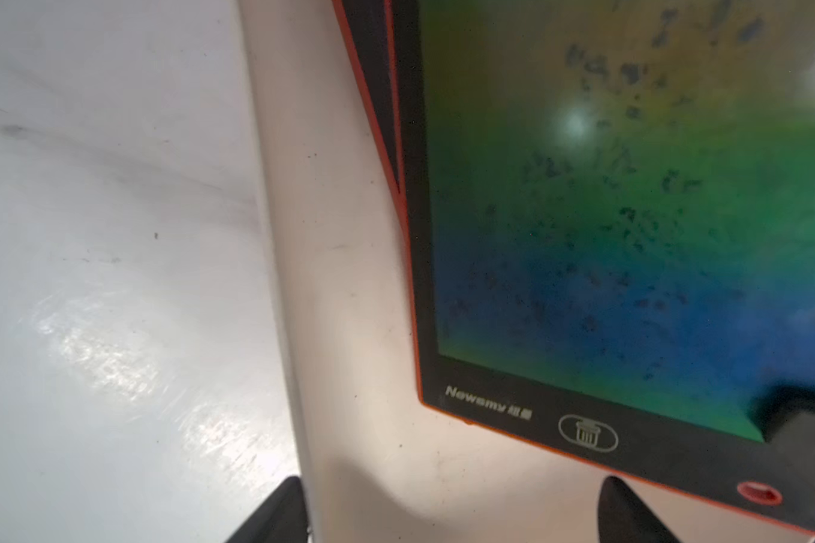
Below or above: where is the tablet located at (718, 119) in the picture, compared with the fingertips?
The tablet located at (718, 119) appears above the fingertips in the picture.
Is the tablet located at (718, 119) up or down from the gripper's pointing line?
Shift up.
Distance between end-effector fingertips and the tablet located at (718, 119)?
About 10.2 centimetres from the tablet located at (718, 119).
